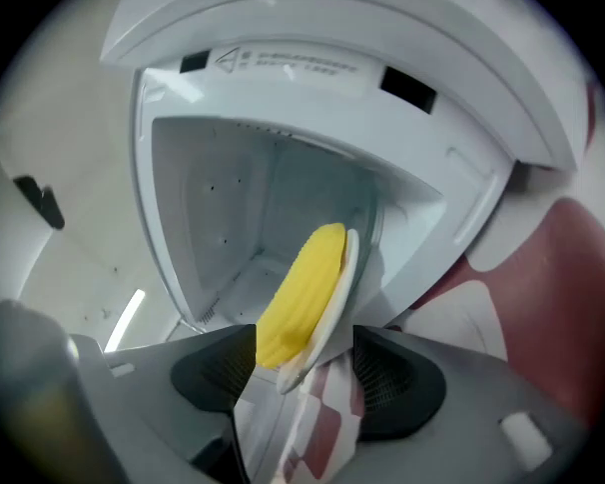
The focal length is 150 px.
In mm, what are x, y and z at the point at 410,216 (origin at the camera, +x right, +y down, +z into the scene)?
(73, -18, 89)

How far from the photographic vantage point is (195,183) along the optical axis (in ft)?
0.396

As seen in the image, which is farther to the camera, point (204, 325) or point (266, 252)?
point (266, 252)

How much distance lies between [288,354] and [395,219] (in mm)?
133

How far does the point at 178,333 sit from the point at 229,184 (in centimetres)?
25.0

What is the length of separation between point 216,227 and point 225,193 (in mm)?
46

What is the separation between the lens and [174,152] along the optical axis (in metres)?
0.082

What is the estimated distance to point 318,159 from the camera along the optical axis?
0.860 ft

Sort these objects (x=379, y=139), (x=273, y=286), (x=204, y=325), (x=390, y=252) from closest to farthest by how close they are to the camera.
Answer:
1. (x=379, y=139)
2. (x=390, y=252)
3. (x=204, y=325)
4. (x=273, y=286)

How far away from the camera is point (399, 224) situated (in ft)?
0.330

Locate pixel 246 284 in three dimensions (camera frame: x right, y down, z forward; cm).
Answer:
(-12.1, 9.0, 30.3)

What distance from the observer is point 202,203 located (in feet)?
0.467

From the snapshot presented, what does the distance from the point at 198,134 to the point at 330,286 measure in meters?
0.159

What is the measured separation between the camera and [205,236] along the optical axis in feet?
0.548

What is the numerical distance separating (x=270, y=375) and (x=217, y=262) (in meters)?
0.199

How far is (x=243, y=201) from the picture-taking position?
0.230 metres

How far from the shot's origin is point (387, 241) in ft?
0.367

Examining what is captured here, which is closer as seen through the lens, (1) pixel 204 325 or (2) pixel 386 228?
(2) pixel 386 228

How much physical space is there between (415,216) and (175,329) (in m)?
0.344

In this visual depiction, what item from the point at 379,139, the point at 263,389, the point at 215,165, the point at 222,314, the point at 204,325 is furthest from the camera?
the point at 222,314

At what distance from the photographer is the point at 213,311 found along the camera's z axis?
22.5 centimetres

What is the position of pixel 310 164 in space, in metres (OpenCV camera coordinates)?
(0.016, -0.147, 0.270)

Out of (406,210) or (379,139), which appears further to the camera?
(406,210)
